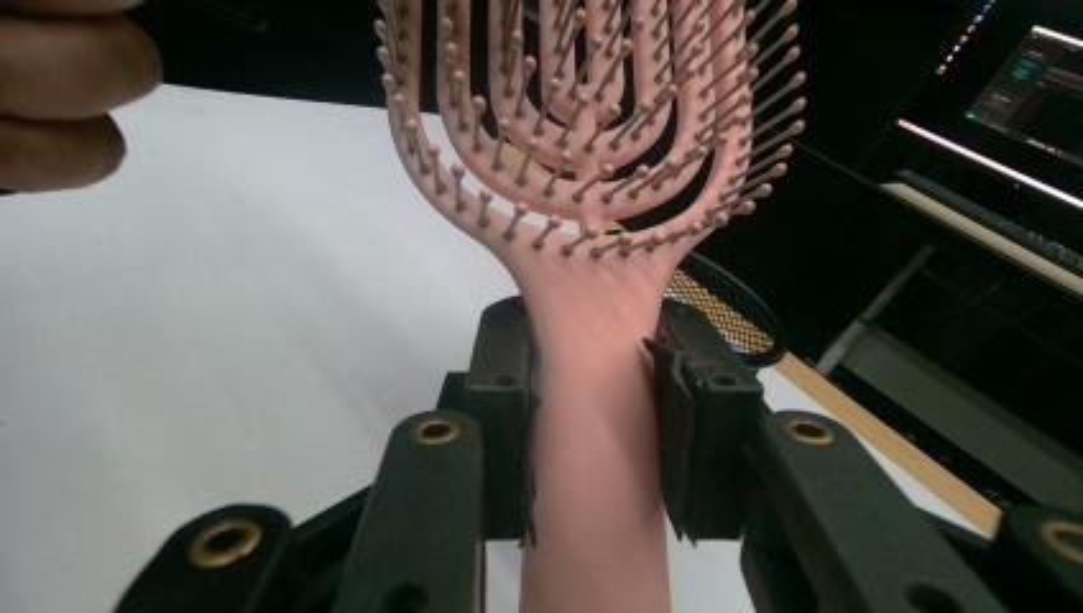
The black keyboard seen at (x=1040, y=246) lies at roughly 117.1 centimeters from the camera.
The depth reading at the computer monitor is 124.4 centimeters.
